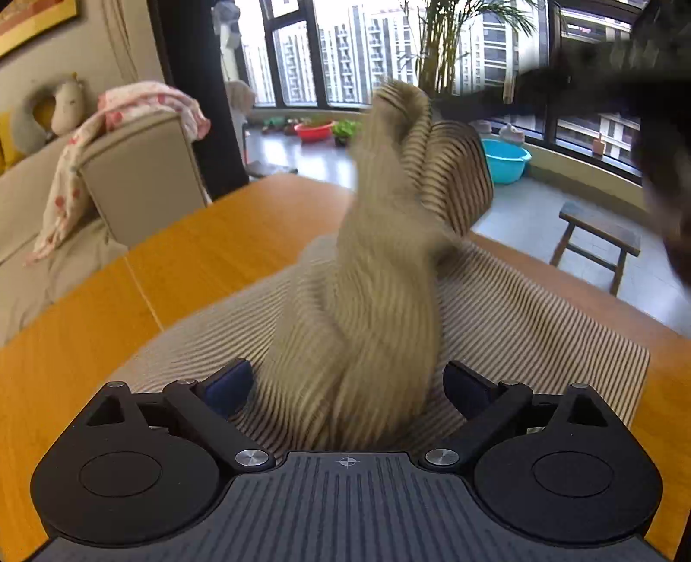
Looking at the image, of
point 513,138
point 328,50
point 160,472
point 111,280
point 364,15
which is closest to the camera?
point 160,472

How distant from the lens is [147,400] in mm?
80

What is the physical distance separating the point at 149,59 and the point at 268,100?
2.810m

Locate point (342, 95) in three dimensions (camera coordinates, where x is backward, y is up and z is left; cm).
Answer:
(-246.8, 166.2, 2.9)

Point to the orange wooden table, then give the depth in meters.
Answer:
(216, 260), 0.304 meters

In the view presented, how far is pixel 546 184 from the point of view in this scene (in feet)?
4.878

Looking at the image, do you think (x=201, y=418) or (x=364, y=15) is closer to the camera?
(x=201, y=418)

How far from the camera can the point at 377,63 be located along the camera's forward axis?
2.038 metres

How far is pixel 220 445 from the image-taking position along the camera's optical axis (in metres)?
0.065

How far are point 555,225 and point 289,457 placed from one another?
1507mm

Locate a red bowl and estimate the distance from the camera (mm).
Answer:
(313, 132), 2363 mm

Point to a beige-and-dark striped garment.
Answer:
(518,315)

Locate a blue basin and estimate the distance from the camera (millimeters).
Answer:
(505,160), 1422 millimeters

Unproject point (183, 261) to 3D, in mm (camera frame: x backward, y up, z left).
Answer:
(-309, 26, 170)

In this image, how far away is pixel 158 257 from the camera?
32.4 centimetres

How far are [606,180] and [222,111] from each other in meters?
1.908

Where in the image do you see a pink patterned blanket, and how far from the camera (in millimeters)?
(142,103), 562 millimeters

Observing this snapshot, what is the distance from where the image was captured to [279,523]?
0.044 metres

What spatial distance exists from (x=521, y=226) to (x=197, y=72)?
142.6 cm

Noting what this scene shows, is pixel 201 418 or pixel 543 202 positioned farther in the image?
pixel 543 202

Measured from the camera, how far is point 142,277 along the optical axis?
297 millimetres

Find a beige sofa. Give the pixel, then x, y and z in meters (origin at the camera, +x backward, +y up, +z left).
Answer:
(142, 173), at (-0.534, 0.229, 0.411)

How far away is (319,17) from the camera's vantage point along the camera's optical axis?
2008mm
